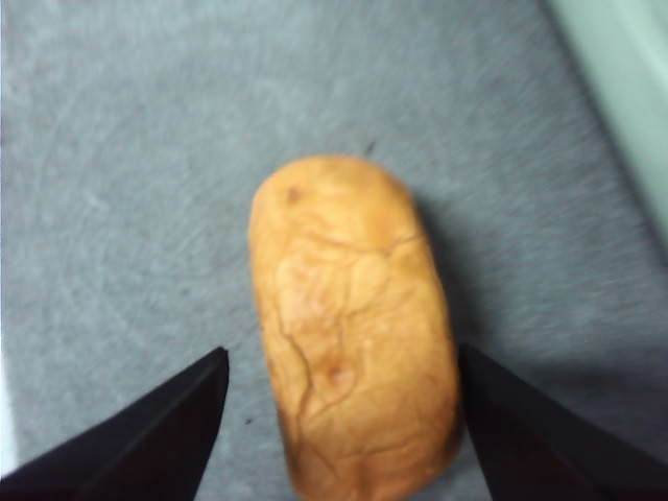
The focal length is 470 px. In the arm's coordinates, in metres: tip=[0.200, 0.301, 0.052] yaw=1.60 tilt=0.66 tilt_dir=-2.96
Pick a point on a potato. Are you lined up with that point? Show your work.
Potato: pixel (351, 300)
Spot straight below the gripper: (346, 361)
Gap right in the image ≈ 0.003 m
Gap up in the image ≈ 0.013 m
Image right, in the arm's axes = (cos(yaw), sin(yaw)) = (cos(1.60), sin(1.60)) = (-0.029, 1.000)
Image up, in the arm's axes = (-sin(yaw), cos(yaw)) = (-1.000, -0.029)
Move = gap right * image right + gap up * image up = 0.003 * (-0.029, 1.000) + 0.013 * (-1.000, -0.029) = (-0.013, 0.003) m
Goal = tip + move = (0.200, 0.301) + (-0.013, 0.003) = (0.187, 0.304) m
Length of the move = sqrt((-0.013)^2 + 0.003^2) = 0.013 m
Lined up (within 0.02 m)? 0.013 < 0.02, so yes
